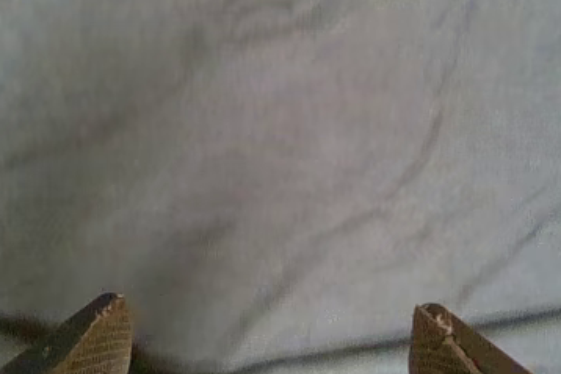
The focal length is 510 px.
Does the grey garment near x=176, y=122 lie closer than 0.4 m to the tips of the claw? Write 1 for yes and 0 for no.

1

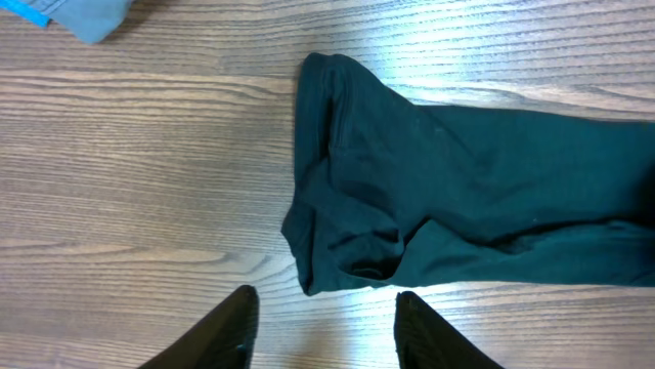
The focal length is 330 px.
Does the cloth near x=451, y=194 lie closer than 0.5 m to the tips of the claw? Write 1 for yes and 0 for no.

1

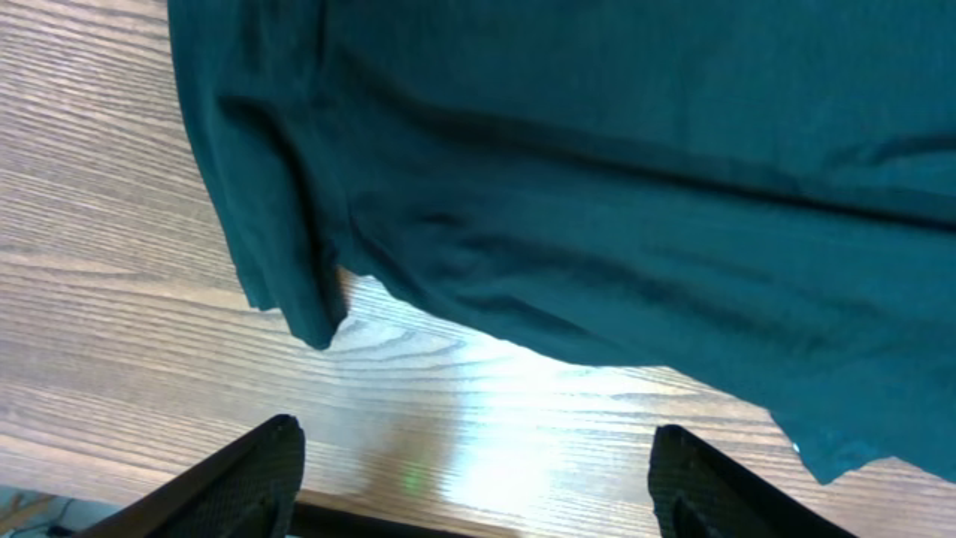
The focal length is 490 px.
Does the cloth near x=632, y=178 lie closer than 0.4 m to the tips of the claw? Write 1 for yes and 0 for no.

1

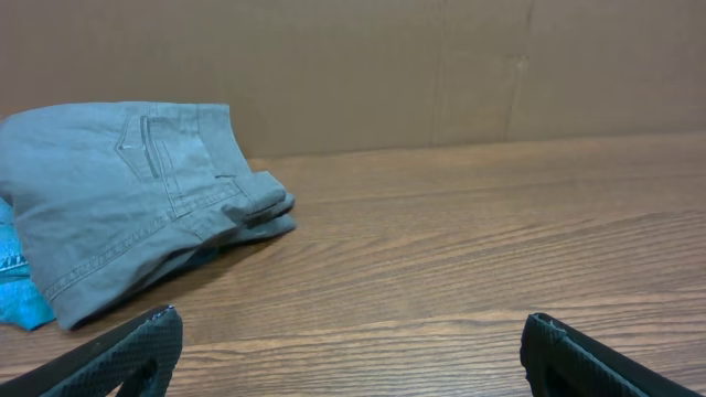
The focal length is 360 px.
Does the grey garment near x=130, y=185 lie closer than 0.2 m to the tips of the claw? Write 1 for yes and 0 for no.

0

